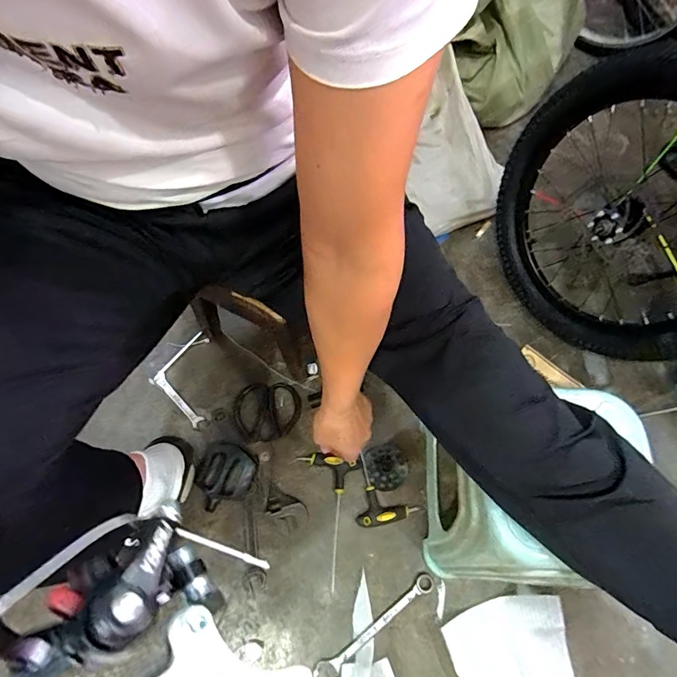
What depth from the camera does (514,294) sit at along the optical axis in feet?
2.791

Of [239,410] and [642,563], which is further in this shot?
[239,410]

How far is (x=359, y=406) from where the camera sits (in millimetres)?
558

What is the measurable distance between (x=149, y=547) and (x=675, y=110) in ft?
2.444

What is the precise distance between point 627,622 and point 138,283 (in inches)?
32.32

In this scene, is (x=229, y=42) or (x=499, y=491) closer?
(x=229, y=42)

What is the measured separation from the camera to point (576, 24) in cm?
97.0

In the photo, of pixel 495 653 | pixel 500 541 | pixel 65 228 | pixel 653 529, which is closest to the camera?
pixel 65 228

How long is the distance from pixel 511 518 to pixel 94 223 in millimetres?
520

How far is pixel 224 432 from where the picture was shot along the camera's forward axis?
29.03 inches

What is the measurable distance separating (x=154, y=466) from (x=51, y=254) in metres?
0.351

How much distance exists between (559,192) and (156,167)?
658 millimetres

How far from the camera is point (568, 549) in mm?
435

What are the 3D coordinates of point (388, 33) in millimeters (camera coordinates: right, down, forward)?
(23, -138, 194)

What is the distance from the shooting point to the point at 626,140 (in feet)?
1.963

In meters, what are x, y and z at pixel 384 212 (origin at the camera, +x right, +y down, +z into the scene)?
(0.033, -0.088, 0.297)

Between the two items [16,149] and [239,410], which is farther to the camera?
[239,410]

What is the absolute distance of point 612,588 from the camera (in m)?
0.422

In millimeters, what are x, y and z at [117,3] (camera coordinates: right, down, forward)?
(-85, -129, 168)

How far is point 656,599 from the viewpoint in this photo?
1.318 ft

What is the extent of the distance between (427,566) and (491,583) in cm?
10.1

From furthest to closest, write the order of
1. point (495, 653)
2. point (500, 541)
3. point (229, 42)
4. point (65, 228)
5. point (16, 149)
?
1. point (495, 653)
2. point (500, 541)
3. point (65, 228)
4. point (16, 149)
5. point (229, 42)

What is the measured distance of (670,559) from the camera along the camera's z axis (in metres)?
0.389
